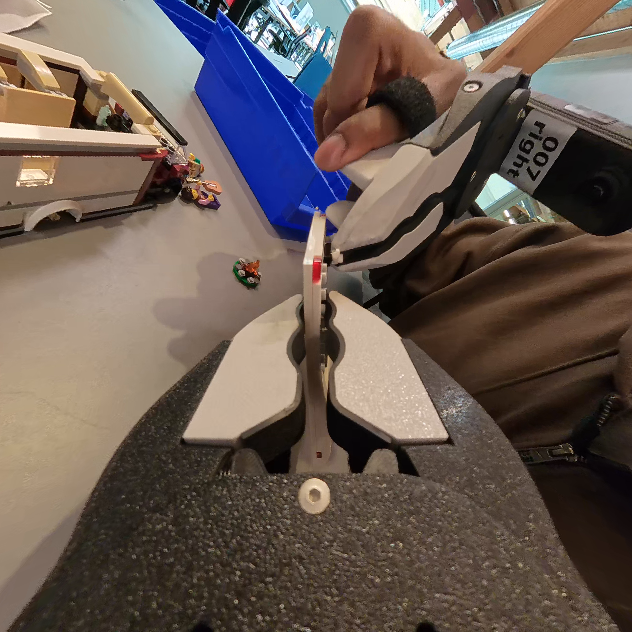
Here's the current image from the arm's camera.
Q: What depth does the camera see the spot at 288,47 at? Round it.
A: 176 inches
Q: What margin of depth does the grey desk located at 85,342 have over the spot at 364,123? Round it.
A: 1 inch
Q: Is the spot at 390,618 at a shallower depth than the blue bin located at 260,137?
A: Yes
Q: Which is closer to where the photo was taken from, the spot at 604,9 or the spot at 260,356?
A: The spot at 260,356
